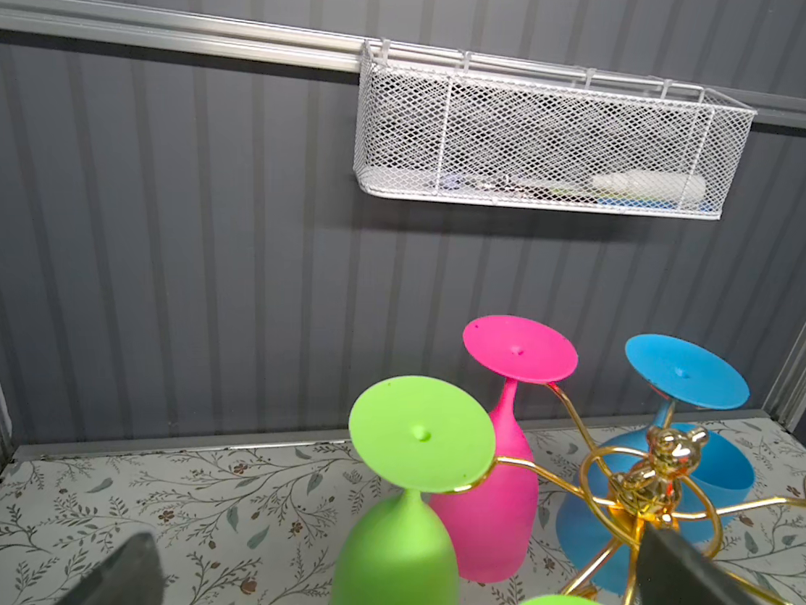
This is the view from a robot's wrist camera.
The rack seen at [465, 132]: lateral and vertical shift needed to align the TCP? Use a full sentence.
In the plane perpendicular to the gripper's axis, the tool must move to align with the rack seen at [465, 132] by 2.5 inches to the right and 0.1 inches up.
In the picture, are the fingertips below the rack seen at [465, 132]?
Yes.
